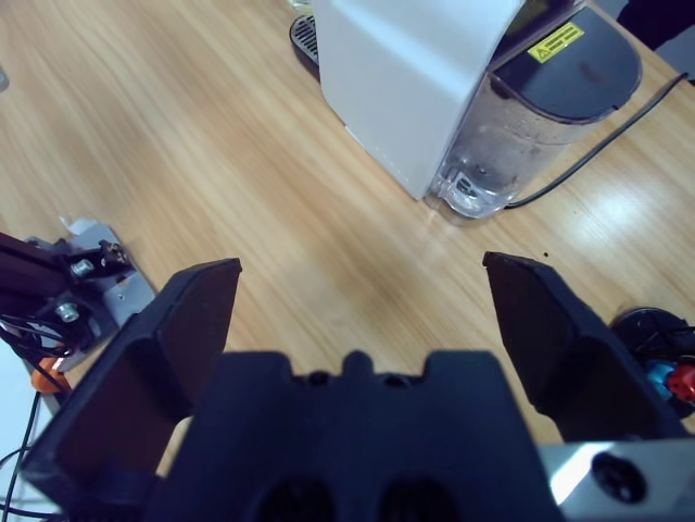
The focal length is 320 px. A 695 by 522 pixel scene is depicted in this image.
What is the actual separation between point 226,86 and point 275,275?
242 millimetres

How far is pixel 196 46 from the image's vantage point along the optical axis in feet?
1.29

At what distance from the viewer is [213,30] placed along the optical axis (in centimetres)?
40.1

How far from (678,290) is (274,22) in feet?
1.87

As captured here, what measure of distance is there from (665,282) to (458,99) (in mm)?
319

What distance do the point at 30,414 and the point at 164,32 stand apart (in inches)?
17.83

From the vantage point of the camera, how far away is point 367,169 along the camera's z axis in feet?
1.19

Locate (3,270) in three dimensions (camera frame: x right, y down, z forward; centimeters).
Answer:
(-24.5, -0.5, 21.6)

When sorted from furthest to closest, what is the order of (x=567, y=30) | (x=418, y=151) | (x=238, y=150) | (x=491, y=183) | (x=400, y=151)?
(x=238, y=150)
(x=400, y=151)
(x=418, y=151)
(x=491, y=183)
(x=567, y=30)

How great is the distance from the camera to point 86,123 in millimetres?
363

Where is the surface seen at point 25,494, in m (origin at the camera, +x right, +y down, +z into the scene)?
(-0.297, 0.195, 0.269)

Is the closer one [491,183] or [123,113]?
[491,183]

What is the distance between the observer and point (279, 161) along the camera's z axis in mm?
359

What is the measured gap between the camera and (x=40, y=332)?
252 mm

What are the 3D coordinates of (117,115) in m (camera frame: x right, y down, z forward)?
(-0.275, -0.185, 0.366)

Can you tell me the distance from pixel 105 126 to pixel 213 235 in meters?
0.19

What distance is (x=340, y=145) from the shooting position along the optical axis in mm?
367

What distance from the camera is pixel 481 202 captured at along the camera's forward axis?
11.67 inches

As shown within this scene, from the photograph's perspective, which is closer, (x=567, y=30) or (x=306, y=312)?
(x=567, y=30)

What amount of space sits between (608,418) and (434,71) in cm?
22.7

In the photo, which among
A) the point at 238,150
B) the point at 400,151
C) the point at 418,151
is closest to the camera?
the point at 418,151

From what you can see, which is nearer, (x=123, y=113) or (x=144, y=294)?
(x=144, y=294)

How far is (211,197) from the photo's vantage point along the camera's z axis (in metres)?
0.34
